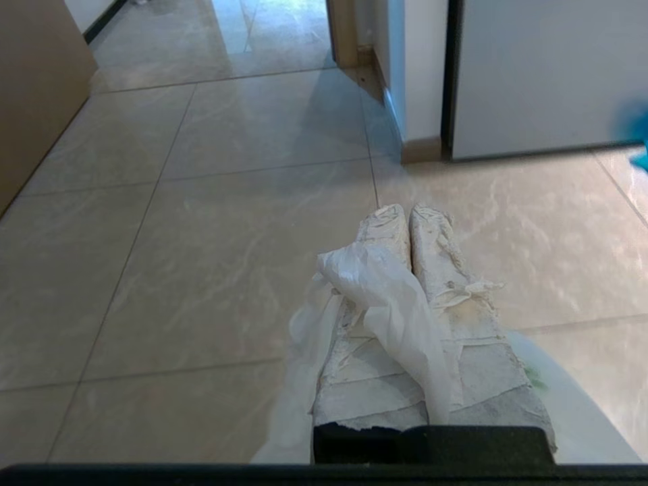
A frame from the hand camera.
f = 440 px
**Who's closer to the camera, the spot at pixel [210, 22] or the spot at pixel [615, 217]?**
the spot at pixel [615, 217]

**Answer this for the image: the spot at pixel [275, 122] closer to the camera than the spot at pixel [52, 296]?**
no

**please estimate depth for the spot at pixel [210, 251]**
42 in

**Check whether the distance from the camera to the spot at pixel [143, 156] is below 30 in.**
no

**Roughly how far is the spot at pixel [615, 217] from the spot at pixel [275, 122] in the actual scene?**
41 in

